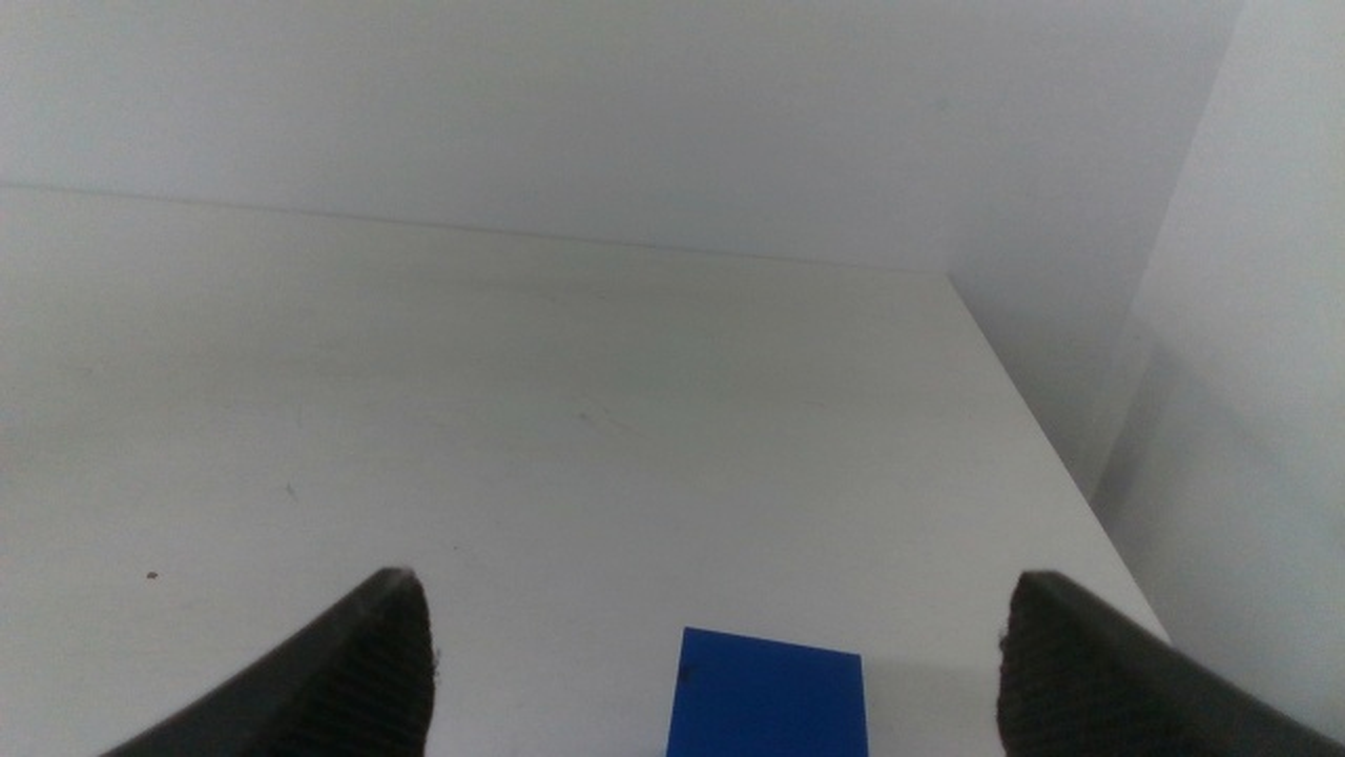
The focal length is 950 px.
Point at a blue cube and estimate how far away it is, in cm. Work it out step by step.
Pixel: (768, 703)
Edge pixels: (677, 692), (862, 692)
Apparent span = 862 - 677 = 185 px
Physical span ≈ 4.9 cm
Distance from the camera = focal length · physical span / apparent span = 950 · 4.9 / 185 = 25.2 cm
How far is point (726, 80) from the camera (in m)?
0.600
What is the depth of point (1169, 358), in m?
0.622
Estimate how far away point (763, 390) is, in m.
0.493
